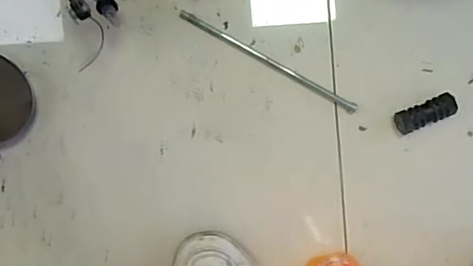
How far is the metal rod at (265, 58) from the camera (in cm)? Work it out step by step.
Edge pixels: (180, 13), (356, 109)
Physical size ≈ 21.2 cm
Size in pixels = √((356 - 180)² + (109 - 13)²) = 200 px
Focal length ≈ 490 px
Depth = focal length × physical size / size in pixels = 490 × 21.2 / 200 = 51.9 cm
